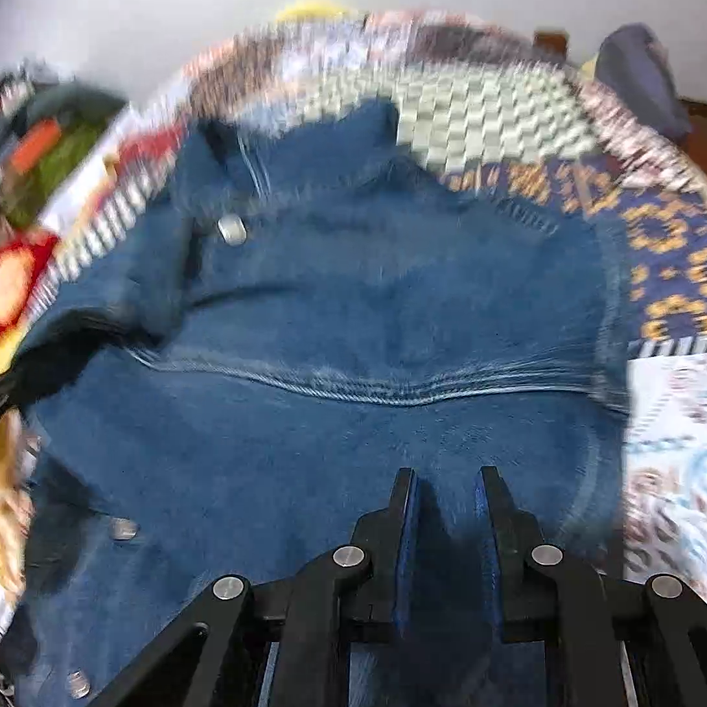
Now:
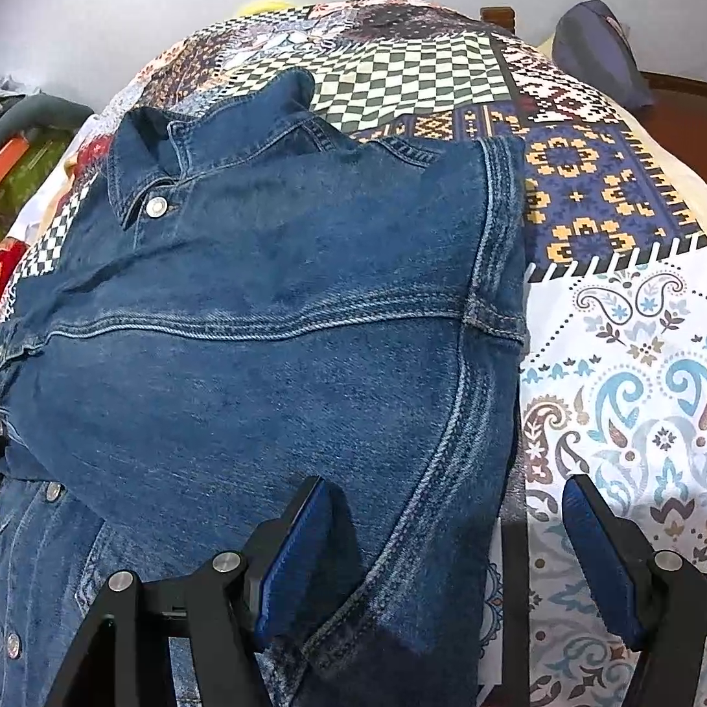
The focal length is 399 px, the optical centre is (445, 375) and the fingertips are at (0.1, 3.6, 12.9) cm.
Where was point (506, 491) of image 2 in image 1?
[613, 547]
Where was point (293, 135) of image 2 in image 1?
[387, 175]
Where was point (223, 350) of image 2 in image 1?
[337, 409]
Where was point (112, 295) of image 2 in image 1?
[191, 330]
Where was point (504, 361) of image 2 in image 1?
[617, 434]
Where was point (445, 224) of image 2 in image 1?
[571, 302]
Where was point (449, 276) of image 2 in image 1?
[579, 353]
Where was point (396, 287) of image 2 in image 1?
[533, 361]
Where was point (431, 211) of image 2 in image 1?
[554, 285]
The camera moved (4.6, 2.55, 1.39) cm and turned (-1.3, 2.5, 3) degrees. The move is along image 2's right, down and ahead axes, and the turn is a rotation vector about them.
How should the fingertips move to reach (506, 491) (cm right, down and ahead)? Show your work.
Same point in image 1: (613, 547)
Lens distortion: too large to triangulate
Depth ≈ 13.7 cm
Right of the camera ≈ 2.2 cm
Down from the camera ≈ 4.1 cm
From the fingertips = (right, down, depth) - fingertips = (2.2, 4.1, 13.7) - (0.1, 3.6, 12.9) = (2.1, 0.5, 0.8) cm
Would the fingertips close on that exact spot? maybe
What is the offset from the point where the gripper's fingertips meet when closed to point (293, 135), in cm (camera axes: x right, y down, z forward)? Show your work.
Same point in image 1: (387, 175)
Lens distortion: too large to triangulate
Depth ≈ 21.5 cm
Right of the camera ≈ -10.0 cm
Down from the camera ≈ -15.9 cm
From the fingertips = (right, down, depth) - fingertips = (-10.0, -15.9, 21.5) - (0.1, 3.6, 12.9) = (-10.1, -19.5, 8.6) cm
Would the fingertips close on that exact spot? no
